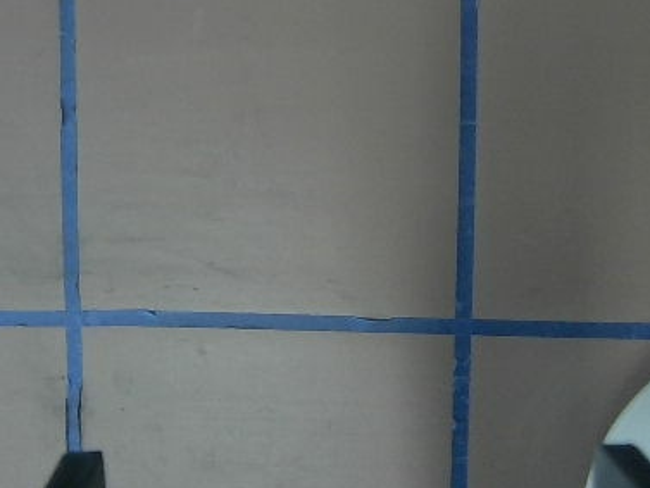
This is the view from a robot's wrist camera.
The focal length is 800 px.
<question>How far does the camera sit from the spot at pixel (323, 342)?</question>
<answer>49.0cm.</answer>
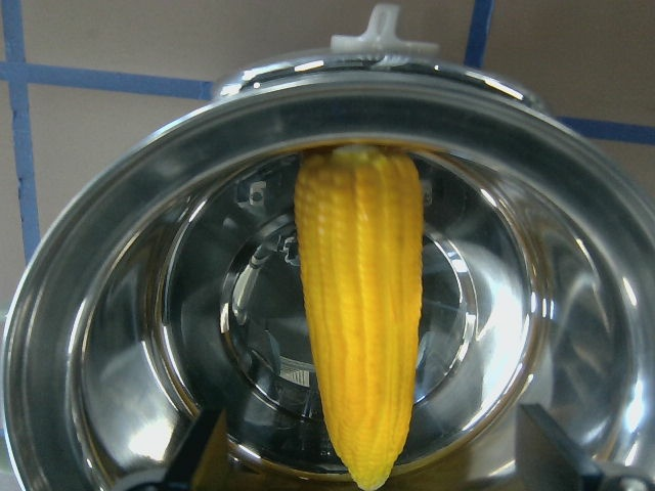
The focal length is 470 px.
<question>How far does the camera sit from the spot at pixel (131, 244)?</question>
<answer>15.5cm.</answer>
